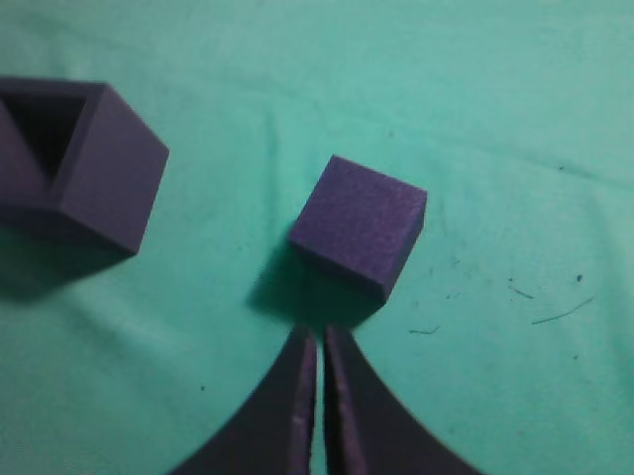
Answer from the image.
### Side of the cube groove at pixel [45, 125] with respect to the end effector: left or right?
left

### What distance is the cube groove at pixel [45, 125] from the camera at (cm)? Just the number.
30.0

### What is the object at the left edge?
It is a dark block with a hollow opening in it.

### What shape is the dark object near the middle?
It is shaped like a cube.

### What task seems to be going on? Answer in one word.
Insertion

